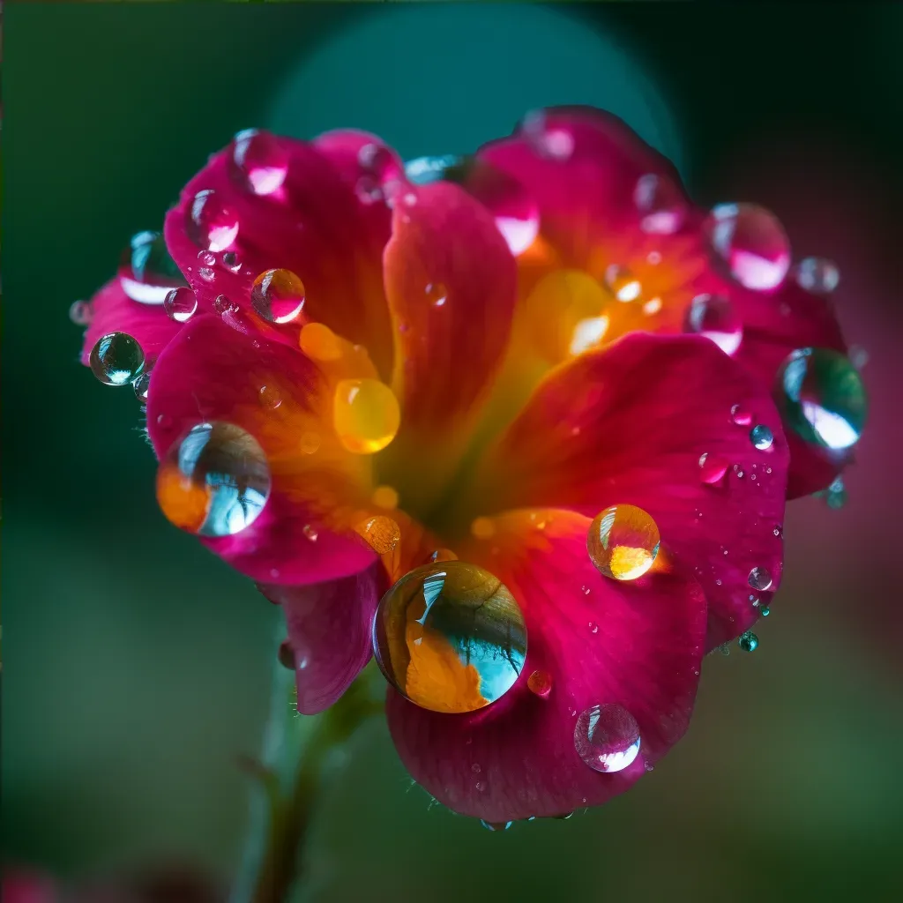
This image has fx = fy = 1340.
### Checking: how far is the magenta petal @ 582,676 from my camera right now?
approx. 4.1 centimetres

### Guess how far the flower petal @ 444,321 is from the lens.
approx. 4.7 centimetres

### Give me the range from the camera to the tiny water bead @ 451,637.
approx. 3.9 centimetres

